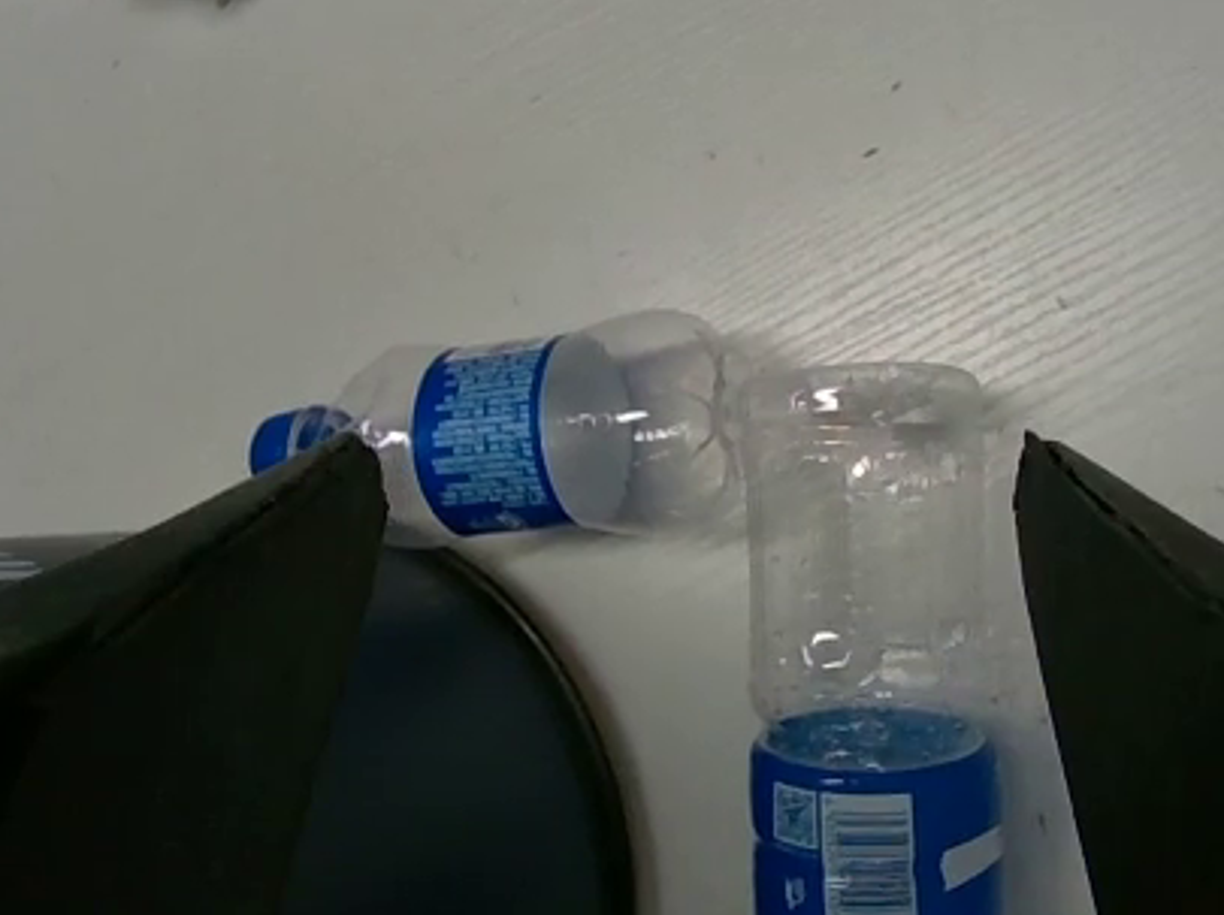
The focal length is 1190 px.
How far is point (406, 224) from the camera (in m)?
0.412
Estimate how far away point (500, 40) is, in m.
0.410
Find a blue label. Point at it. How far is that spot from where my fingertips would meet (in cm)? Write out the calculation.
Where the fingertips would meet: at (697, 469), depth ~ 14.9 cm
Blue label: at (877, 801), depth ~ 27.6 cm
Ahead = object depth - fingertip depth = 27.6 - 14.9 = 12.7 cm
Right of the fingertips ~ 3.7 cm
Down from the fingertips ~ 9.2 cm
Distance = sqrt(ahead**2 + right**2 + down**2) = sqrt(12.7**2 + 3.7**2 + 9.2**2) = 16.1 cm
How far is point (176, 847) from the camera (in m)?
0.095
